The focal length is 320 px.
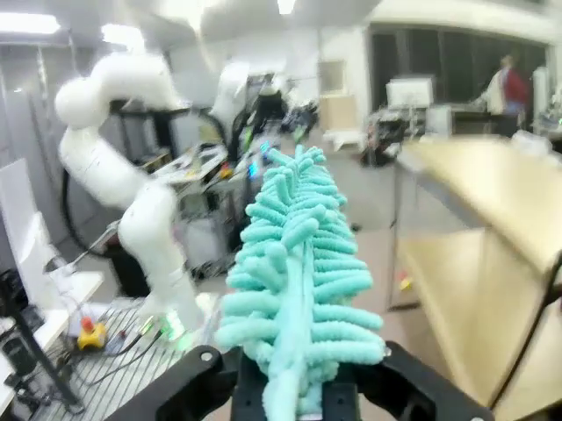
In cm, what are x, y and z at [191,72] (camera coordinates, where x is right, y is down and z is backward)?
(-174.9, -286.7, -556.8)

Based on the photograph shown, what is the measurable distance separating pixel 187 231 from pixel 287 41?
4896 mm

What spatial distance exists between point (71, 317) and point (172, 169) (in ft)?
6.261

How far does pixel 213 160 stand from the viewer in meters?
2.631

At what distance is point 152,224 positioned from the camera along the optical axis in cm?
68.2

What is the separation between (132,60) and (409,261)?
70.5cm

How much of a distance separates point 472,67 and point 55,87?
703.6 cm

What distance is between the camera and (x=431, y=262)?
0.487 meters

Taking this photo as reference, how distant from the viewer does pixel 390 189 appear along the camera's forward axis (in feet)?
12.296

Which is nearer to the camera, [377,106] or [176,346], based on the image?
[176,346]

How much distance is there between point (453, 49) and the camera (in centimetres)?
507.0

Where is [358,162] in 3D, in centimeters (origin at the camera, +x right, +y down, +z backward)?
(128.1, -93.4, -509.3)

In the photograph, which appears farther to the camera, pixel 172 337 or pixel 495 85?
pixel 495 85

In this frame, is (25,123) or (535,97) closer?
(25,123)

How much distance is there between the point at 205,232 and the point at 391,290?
1.883 m

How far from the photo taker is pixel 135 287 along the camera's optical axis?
2.217m

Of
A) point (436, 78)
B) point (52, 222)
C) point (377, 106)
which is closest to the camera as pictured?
point (52, 222)

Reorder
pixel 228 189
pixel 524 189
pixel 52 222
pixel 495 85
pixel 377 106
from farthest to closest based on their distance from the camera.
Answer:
pixel 377 106 > pixel 495 85 > pixel 52 222 > pixel 228 189 > pixel 524 189

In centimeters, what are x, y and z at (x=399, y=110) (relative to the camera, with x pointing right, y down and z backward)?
(193.8, -179.6, -476.5)

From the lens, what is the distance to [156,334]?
0.778 metres

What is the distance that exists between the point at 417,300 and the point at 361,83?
6323 millimetres

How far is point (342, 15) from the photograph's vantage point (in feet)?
16.123

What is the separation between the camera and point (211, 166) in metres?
2.465
